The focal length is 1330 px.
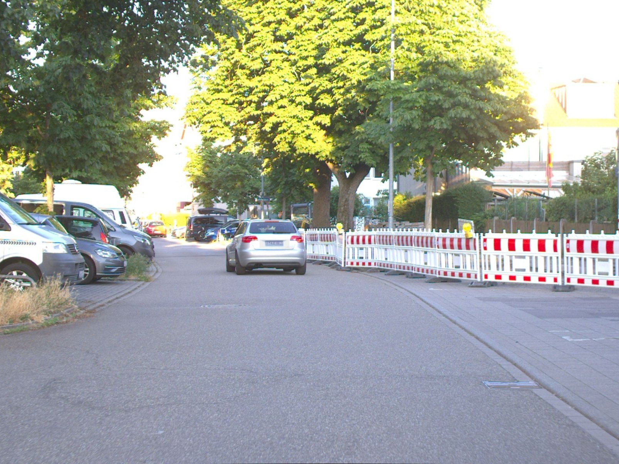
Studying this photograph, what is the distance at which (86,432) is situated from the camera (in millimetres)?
8894

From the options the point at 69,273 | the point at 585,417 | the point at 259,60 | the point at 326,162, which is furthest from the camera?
the point at 326,162

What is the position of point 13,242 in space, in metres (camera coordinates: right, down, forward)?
(-4.81, 0.17, 21.60)

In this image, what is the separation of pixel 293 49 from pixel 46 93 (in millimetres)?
22001

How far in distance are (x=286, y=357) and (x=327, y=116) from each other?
3978cm

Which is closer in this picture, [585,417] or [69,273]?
[585,417]

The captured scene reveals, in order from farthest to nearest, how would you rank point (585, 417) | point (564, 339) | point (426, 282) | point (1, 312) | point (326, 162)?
point (326, 162), point (426, 282), point (1, 312), point (564, 339), point (585, 417)

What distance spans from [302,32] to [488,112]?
57.9 ft

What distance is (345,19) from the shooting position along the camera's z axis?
160 feet

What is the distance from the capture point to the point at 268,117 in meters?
57.8

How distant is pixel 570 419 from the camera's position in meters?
10.2

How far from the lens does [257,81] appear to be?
52.6 m

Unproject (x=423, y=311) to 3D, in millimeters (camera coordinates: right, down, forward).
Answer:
(1828, 1264, 21210)

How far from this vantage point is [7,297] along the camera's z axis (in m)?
18.6

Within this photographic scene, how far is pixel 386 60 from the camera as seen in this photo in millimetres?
47457

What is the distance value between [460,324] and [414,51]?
21.3 metres

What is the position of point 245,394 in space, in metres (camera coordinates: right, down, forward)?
(-0.53, 1.34, 11.04)

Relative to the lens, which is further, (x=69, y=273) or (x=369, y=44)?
(x=369, y=44)

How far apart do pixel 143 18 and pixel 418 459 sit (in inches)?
566

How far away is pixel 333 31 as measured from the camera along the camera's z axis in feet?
169

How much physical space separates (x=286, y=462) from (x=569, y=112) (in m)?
62.9

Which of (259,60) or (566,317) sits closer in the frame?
(566,317)

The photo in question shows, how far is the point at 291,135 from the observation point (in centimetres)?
5256
